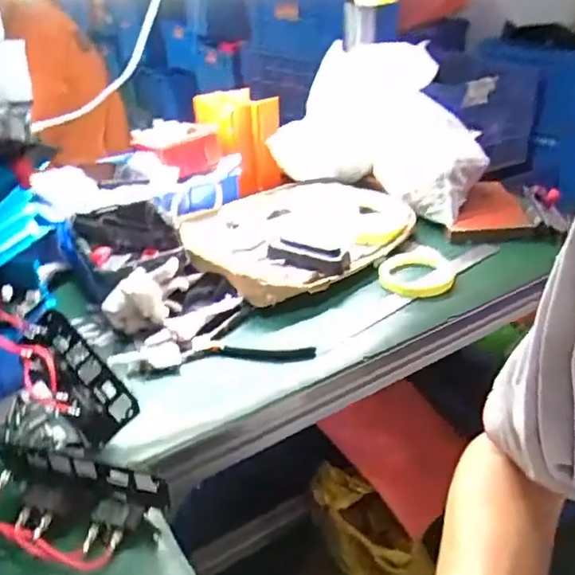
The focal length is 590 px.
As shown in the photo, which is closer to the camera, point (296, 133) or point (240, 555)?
point (296, 133)

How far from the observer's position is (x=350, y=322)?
674 millimetres

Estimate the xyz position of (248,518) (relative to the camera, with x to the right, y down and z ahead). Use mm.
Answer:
(-76, 446, 1132)

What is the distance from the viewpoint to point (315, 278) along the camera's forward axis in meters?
0.720

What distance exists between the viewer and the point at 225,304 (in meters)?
0.697

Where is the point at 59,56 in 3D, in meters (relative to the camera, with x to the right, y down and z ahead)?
(-0.535, -0.541, 1.374)

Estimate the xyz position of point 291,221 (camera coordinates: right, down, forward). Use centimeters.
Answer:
(0.5, -9.7, 86.1)

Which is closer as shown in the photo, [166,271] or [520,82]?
[166,271]

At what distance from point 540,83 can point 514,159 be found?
0.736ft

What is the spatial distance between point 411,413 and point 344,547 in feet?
0.950

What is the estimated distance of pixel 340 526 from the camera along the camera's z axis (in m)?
1.142

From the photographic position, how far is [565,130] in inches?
69.30

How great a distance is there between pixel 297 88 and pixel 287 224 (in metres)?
1.682

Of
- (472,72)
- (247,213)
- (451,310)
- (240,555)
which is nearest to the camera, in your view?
(451,310)

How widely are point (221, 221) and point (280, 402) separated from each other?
0.353 meters

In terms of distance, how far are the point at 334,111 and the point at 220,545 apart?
32.39 inches

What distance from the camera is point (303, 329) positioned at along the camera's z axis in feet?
2.184

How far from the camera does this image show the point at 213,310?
687mm

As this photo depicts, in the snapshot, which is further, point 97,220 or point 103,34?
point 103,34

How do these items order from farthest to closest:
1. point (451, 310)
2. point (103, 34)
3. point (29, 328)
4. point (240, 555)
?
1. point (103, 34)
2. point (240, 555)
3. point (451, 310)
4. point (29, 328)

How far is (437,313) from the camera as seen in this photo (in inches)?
26.43

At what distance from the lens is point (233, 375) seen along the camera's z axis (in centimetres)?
61.9

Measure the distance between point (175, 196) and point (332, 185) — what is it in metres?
0.255
